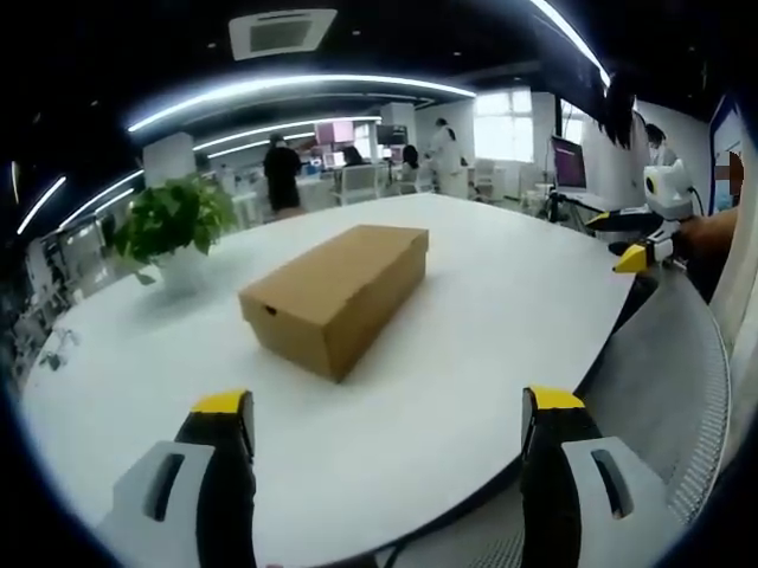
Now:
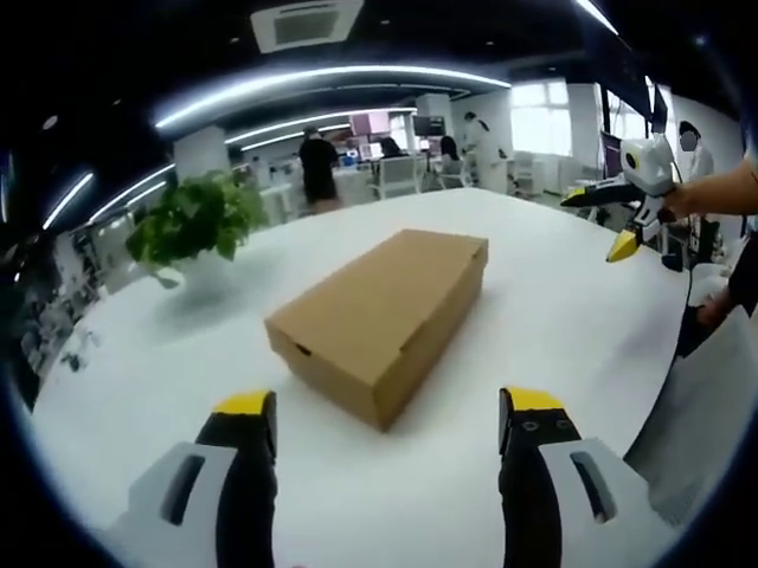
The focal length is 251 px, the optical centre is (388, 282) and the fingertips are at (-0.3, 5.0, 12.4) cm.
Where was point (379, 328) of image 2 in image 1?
[330, 289]
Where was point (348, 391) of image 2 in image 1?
[305, 345]
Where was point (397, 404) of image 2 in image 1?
[348, 357]
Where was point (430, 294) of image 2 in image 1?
[373, 265]
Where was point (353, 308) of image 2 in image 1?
[311, 278]
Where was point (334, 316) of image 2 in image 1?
[295, 285]
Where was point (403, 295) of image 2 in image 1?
[351, 267]
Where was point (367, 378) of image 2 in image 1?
[318, 320]
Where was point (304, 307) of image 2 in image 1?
[272, 280]
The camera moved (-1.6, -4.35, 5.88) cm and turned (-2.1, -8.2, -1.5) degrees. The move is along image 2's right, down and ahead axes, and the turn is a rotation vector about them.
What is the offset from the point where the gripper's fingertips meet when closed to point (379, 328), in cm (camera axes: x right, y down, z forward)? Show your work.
In image 1: (330, 289)
Lens distortion: small
Without the rotation = (330, 289) rotated by (2.1, 8.2, 1.5) degrees = (367, 279)
Disparity in y = 279 − 328 = -49 px
Pixels from centre = 279 − 282 = -3 px
Depth = (focal length × move down − pixels from centre × move ahead) / disparity = (251 × (-4.35) − (-3) × 5.88) / (-49) = (-1091.85 − (-17.64)) / (-49) = -1074.21 / (-49) = 21.9 cm
Right of the camera = (x − centre x) × depth / focal length = (379 − 388) × 21.9 / 251 = -0.8 cm
Down from the camera = (y − centre y) × depth / focal length = (328 − 282) × 21.9 / 251 = 4.0 cm
Offset = (right, down, depth) − fingertips = (-0.8, 4.0, 21.9) − (-0.3, 5.0, 12.4) = (-0.5, -1.0, 9.5) cm
Would closing now pinch that exact spot? no
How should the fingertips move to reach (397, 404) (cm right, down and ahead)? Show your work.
In image 1: (348, 357)
Lens distortion: too large to triangulate
Estimated depth ≈ 22.0 cm
Right of the camera ≈ 0.9 cm
Down from the camera ≈ 11.7 cm
Offset = (right, down, depth) − fingertips = (0.9, 11.7, 22.0) − (-0.3, 5.0, 12.4) = (1.2, 6.7, 9.6) cm
Would closing now pinch that exact spot? no
